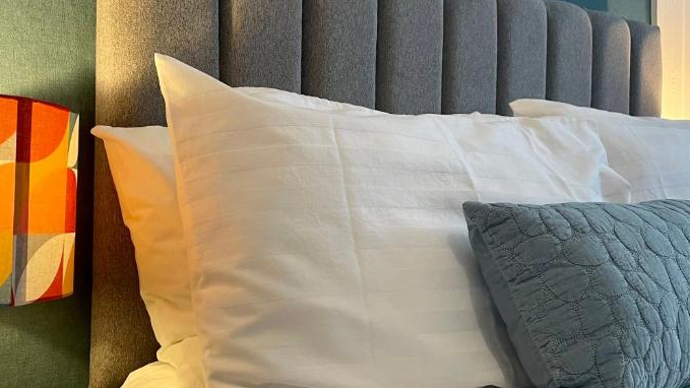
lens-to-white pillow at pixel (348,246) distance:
1.31 meters
